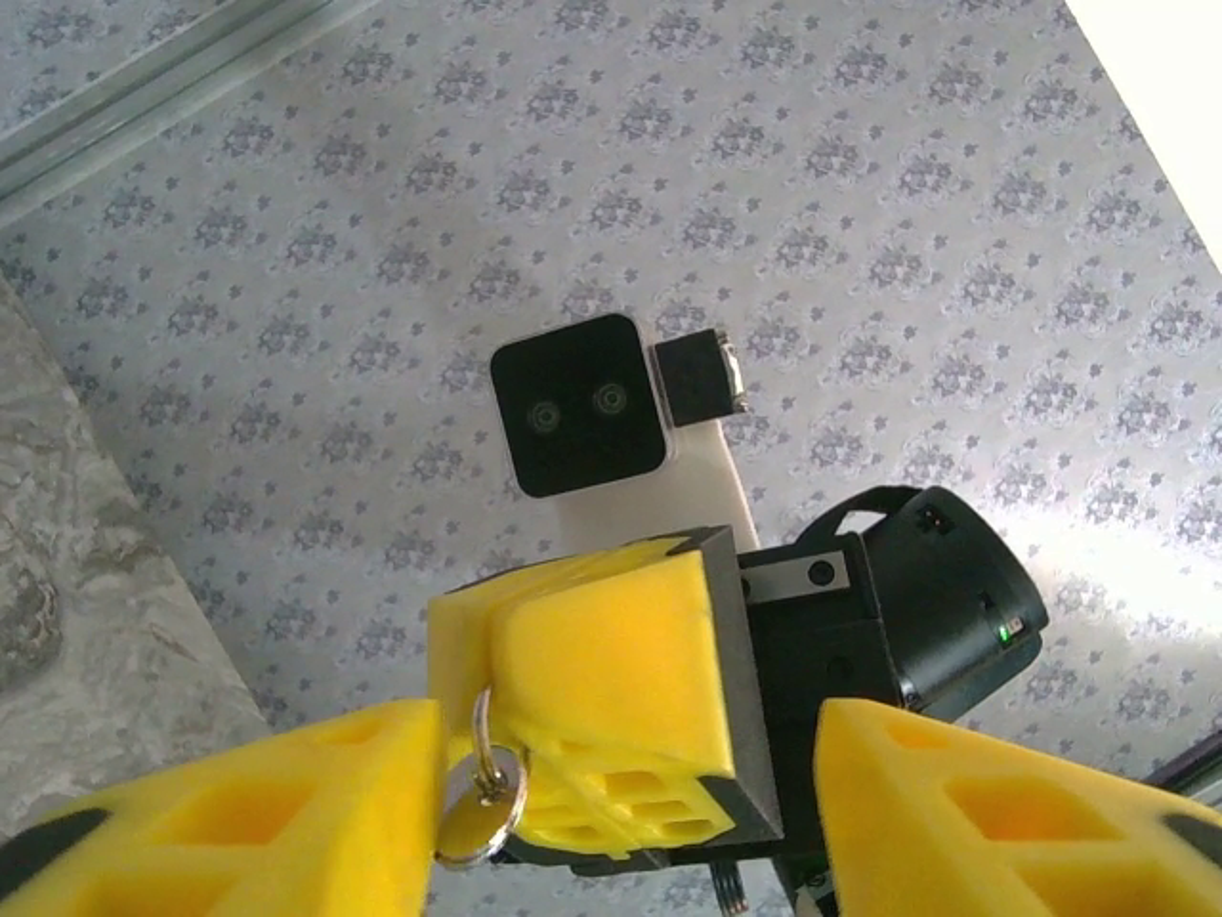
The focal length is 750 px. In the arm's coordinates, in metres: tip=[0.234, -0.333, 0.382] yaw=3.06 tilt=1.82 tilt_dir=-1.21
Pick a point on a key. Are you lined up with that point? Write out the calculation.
Key: pixel (474, 812)
Spot straight below the gripper: (514, 813)
Gap right in the image: about -0.003 m
Gap up in the image: about 0.000 m
Image right, in the arm's axes = (cos(yaw), sin(yaw)) = (cos(3.06), sin(3.06)) = (-0.997, 0.082)
Image up, in the arm's axes = (-sin(yaw), cos(yaw)) = (-0.082, -0.997)
Move = gap right * image right + gap up * image up = -0.003 * (-0.997, 0.082) + 0.000 * (-0.082, -0.997) = (0.003, 0.000) m
Target = tip + move = (0.234, -0.333) + (0.003, 0.000) = (0.237, -0.333) m
Length of the move = sqrt(0.003^2 + 0.000^2) = 0.003 m
Lined up (within 0.02 m)? 0.003 < 0.02, so yes
